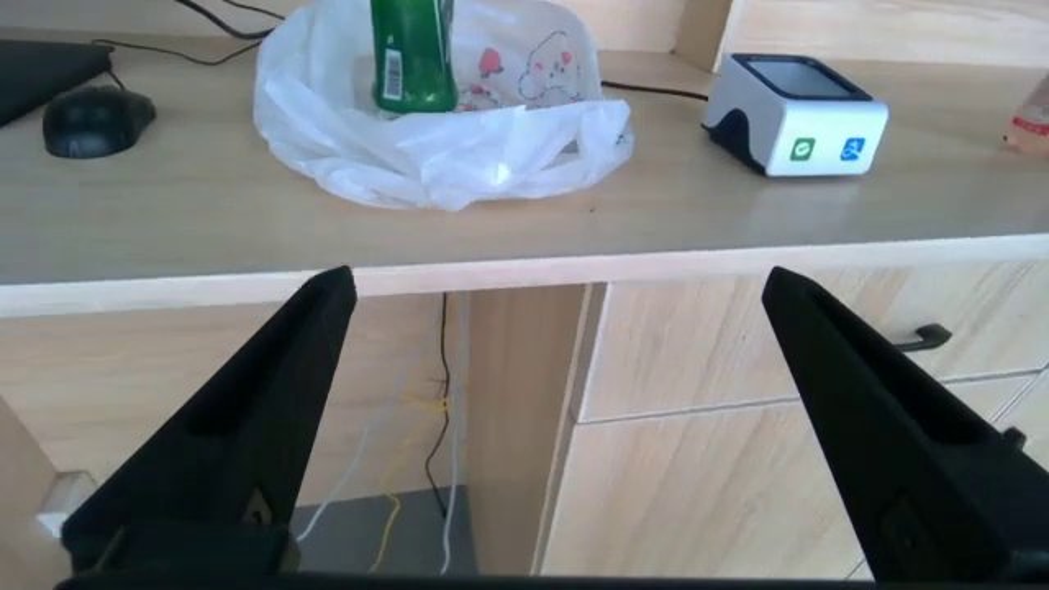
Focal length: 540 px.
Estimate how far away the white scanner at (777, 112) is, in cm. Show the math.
True span ≈ 14.1 cm
Opposite edges: (712, 88), (876, 149)
Span in the image = sqrt((876 - 712)^2 + (149 - 88)^2) = 175 px
Depth = focal length * true span / span in the image = 540 * 14.1 / 175 = 43.5 cm
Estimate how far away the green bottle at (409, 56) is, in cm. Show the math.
True span ≈ 5.6 cm
Opposite edges: (375, 57), (449, 56)
Span in the image = sqrt((449 - 375)^2 + (57 - 56)^2) = 74 px
Depth = focal length * true span / span in the image = 540 * 5.6 / 74 = 40.9 cm
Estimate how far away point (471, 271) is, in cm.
29.3
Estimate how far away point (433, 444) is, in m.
1.126
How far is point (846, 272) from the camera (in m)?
0.366
